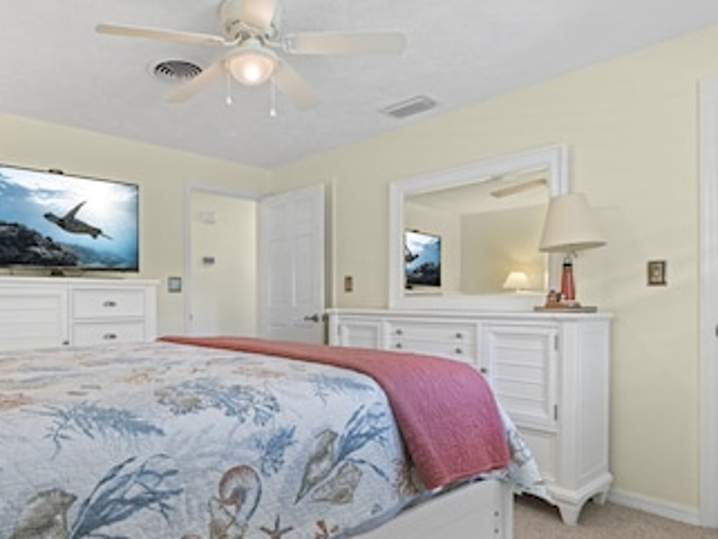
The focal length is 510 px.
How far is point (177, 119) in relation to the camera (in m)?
3.38

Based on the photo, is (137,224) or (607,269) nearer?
(607,269)

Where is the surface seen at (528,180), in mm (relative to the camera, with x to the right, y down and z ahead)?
(931, -522, 3326)

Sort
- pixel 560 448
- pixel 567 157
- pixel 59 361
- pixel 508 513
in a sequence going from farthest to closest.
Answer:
pixel 567 157
pixel 560 448
pixel 508 513
pixel 59 361

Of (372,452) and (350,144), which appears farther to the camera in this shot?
(350,144)

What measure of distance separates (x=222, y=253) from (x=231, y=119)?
224 centimetres

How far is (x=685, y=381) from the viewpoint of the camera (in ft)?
9.19

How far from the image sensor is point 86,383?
1.10 m

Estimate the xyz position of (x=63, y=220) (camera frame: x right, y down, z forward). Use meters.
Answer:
(-2.11, -0.35, 3.25)

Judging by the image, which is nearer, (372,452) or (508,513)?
(372,452)

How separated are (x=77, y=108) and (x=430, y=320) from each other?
2622 mm

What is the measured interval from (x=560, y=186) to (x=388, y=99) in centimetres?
112

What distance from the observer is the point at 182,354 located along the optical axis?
1.78m

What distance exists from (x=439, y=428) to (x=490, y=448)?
0.24 metres

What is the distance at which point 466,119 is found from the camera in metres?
3.57

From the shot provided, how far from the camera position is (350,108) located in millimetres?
3428

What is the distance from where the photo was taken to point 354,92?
3.18 metres

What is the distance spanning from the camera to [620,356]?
2978mm

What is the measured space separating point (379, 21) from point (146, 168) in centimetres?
231

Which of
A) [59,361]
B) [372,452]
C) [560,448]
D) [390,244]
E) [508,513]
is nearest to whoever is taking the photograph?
[372,452]

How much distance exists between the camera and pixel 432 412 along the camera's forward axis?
4.79ft

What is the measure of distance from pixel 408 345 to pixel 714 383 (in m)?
1.41

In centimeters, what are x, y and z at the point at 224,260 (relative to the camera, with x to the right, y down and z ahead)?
(-154, -10, 545)
